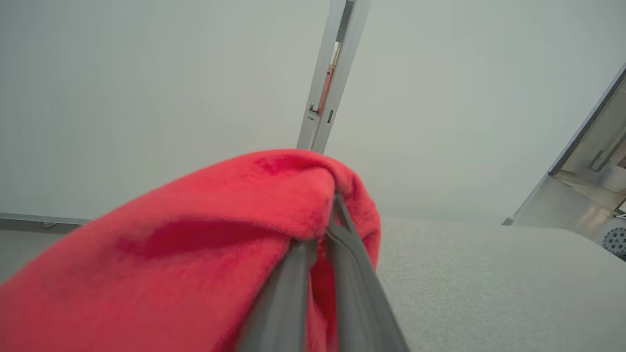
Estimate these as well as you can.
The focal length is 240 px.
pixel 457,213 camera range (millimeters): 836
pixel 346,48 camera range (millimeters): 536
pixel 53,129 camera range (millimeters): 503
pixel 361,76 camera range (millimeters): 580
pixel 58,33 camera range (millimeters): 416
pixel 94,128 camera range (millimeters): 525
